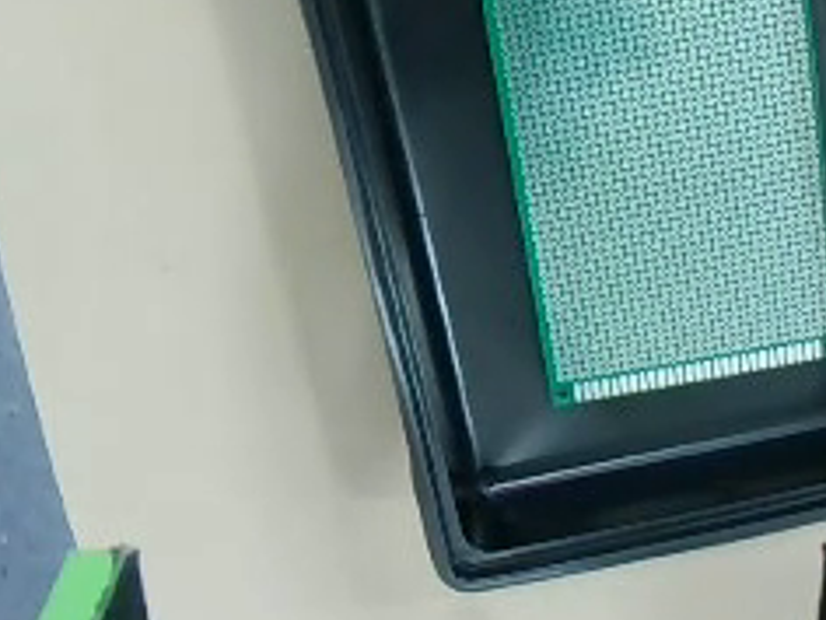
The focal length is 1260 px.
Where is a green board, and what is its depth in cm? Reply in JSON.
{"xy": [649, 57], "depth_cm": 30.4}
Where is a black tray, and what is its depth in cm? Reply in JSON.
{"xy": [533, 481], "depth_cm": 33.6}
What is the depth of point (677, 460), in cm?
33.4
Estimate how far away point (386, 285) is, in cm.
28.9
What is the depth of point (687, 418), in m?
0.334
